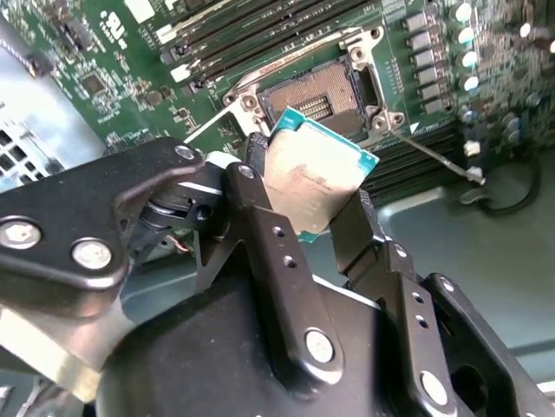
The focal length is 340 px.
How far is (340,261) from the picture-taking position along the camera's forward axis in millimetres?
140

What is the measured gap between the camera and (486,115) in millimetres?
221

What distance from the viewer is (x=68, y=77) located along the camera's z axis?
0.213 meters

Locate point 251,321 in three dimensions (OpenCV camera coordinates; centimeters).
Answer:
(-0.5, 2.2, 6.7)

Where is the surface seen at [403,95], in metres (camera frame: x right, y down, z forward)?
(0.080, -0.069, 0.215)

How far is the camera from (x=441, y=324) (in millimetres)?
107

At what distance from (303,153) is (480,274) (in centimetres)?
13.2

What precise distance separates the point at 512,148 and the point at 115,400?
27.2 centimetres

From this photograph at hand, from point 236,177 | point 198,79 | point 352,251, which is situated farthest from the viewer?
point 198,79

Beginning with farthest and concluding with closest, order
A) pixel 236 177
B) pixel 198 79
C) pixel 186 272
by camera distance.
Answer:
pixel 186 272
pixel 198 79
pixel 236 177

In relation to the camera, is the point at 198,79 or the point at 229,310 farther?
the point at 198,79

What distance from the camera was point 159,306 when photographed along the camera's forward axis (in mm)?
290

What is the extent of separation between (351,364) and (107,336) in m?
0.047

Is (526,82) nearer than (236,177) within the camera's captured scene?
No

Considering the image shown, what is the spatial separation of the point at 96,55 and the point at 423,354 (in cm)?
22.8

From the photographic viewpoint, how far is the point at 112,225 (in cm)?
6.8

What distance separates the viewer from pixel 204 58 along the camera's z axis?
0.201 m

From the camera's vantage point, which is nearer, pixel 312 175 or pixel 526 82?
pixel 312 175

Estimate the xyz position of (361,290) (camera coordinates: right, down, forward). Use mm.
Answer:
(29, 29, 118)

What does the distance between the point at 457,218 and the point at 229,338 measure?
0.214 metres

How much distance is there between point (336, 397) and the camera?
62mm

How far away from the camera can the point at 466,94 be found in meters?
0.214

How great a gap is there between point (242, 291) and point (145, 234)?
44 millimetres
